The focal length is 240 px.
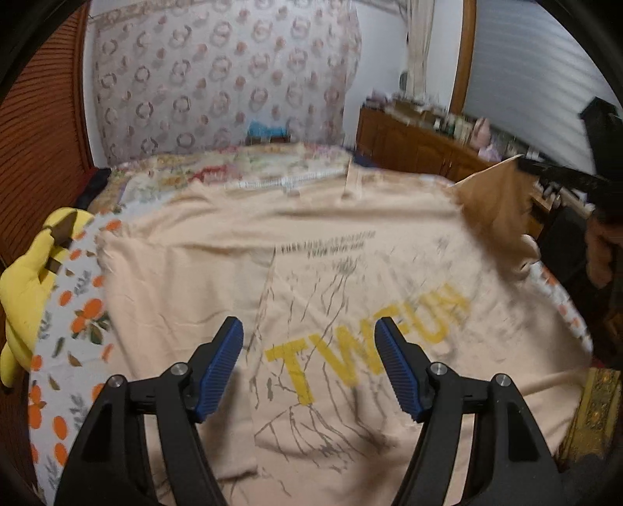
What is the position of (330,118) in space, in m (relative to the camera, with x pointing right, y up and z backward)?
(0.191, 1.252, -1.875)

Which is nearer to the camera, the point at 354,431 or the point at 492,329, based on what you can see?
the point at 354,431

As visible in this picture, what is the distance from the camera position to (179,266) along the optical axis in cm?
18.9

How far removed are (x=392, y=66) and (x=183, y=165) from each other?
2.086m

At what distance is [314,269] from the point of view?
208mm

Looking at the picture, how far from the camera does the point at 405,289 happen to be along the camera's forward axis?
0.652 feet

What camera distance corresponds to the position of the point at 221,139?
5.602 feet

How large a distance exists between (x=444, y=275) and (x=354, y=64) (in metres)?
2.217

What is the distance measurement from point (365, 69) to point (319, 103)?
23.13 inches

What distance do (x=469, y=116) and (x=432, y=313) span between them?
2.004 m

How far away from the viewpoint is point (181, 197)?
0.845 feet

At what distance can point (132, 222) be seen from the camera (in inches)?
8.61

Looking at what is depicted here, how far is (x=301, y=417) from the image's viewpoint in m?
0.118

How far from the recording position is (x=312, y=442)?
0.106 m

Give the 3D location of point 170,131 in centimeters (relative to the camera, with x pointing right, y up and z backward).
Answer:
(-111.3, 101.7, -148.4)

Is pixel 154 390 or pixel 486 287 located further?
pixel 486 287

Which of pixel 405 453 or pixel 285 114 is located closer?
pixel 405 453

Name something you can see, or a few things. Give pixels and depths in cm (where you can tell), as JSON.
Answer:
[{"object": "peach T-shirt", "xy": [351, 273], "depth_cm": 20.8}, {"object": "orange-print blanket", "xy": [70, 331]}, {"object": "yellow plush toy", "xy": [23, 280]}]
